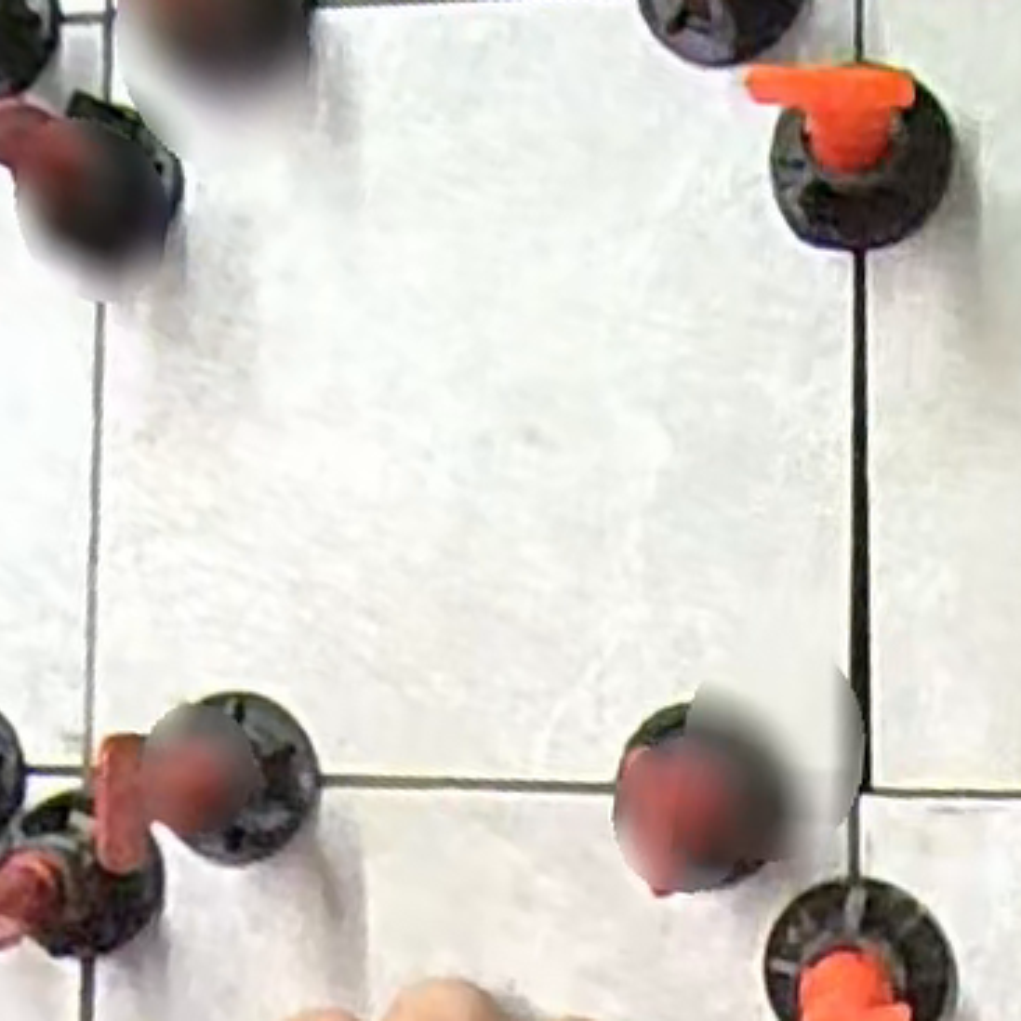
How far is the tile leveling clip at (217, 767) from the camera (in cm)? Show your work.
Opposite edges: (140, 778), (321, 778)
True span ≈ 3.3 cm
Span in pixels = 321 − 140 = 181 px
Focal length ≈ 1800 px
Distance from the camera = focal length × true span ÷ span in pixels = 1800 × 3.3 ÷ 181 = 32.8 cm
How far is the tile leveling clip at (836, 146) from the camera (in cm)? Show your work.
Opposite edges: (768, 155), (955, 155)
True span ≈ 3.2 cm
Span in pixels = 955 − 768 = 187 px
Distance from the camera = focal length × true span ÷ span in pixels = 1800 × 3.2 ÷ 187 = 30.8 cm
